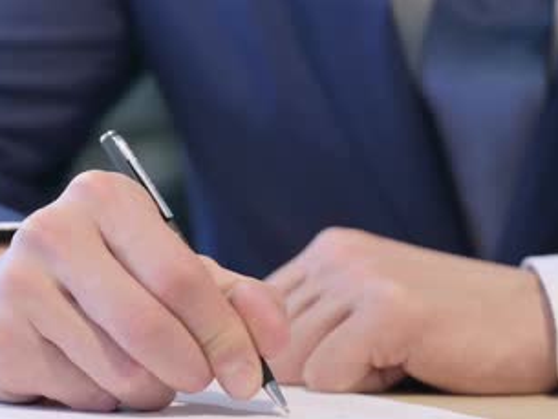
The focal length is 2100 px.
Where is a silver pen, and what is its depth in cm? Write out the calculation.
Location: (167, 214)
Edges: (108, 130), (288, 412)
Apparent span = sqrt((288 - 108)^2 + (412 - 130)^2) = 335 px
Actual span: about 13.2 cm
Depth = focal length * actual span / apparent span = 2100 * 13.2 / 335 = 82.7 cm
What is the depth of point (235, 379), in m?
0.80
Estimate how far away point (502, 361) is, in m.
0.90
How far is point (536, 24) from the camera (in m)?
1.10
